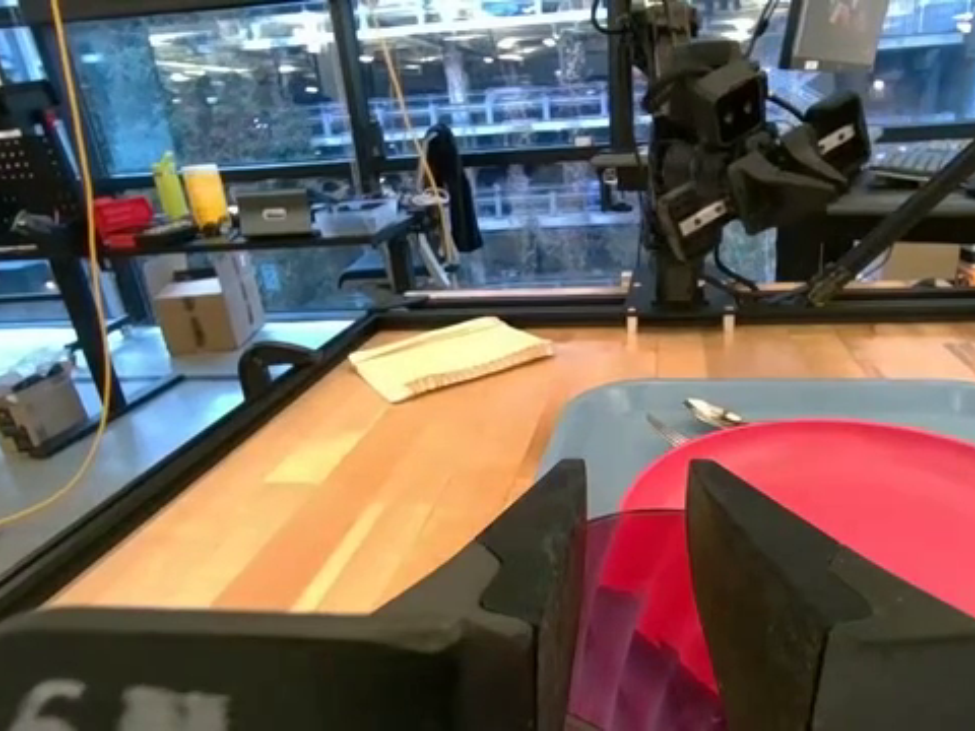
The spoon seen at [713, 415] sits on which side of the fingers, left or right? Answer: Right
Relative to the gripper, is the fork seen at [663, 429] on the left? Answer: Nope
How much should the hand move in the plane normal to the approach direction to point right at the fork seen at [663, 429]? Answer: Right 6.2 cm; down 17.1 cm
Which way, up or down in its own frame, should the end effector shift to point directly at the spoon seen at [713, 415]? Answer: Down
